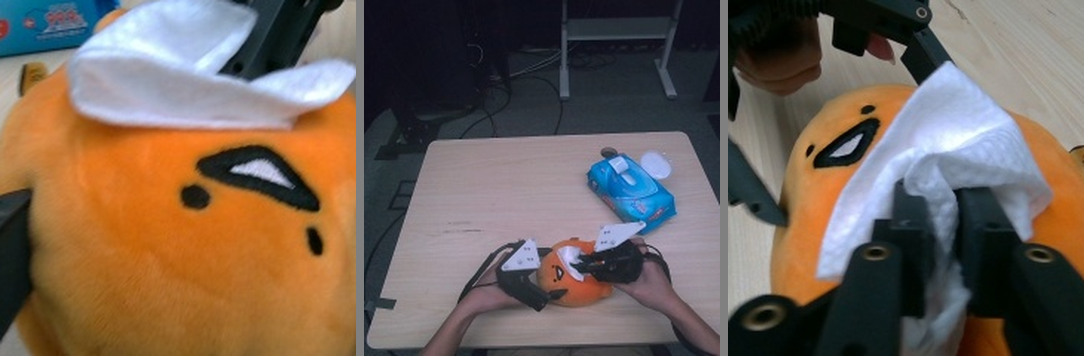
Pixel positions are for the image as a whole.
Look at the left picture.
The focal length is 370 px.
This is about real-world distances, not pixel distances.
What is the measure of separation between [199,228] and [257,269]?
0.60 inches

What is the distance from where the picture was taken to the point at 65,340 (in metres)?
0.07

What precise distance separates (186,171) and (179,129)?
0.01 meters

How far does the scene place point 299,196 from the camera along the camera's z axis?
8.8cm

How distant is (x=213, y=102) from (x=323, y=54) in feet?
0.73

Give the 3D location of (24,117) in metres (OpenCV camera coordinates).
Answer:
(-0.038, -0.015, 0.089)

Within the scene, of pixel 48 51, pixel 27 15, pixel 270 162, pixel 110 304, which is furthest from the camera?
pixel 48 51

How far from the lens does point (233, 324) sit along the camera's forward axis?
2.95 inches

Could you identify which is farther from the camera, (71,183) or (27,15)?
(27,15)

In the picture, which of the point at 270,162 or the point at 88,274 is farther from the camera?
the point at 270,162

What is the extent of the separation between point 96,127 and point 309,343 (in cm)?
6.5

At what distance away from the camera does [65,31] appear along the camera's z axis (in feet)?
0.87

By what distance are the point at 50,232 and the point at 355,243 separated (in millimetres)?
66

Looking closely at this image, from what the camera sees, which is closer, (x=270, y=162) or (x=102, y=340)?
(x=102, y=340)

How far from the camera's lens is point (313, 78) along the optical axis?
9.5 cm

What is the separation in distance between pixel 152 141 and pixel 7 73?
0.22 meters

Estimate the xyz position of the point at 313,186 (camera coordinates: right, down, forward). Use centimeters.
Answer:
(3.3, 0.2, 9.0)

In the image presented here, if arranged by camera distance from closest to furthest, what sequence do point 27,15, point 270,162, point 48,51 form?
point 270,162, point 27,15, point 48,51

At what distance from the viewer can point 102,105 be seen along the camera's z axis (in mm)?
85

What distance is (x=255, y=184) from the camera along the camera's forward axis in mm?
86

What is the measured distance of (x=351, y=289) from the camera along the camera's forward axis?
0.08 metres

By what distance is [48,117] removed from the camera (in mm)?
85

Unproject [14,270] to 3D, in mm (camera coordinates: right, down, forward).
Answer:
(-32, 18, 70)
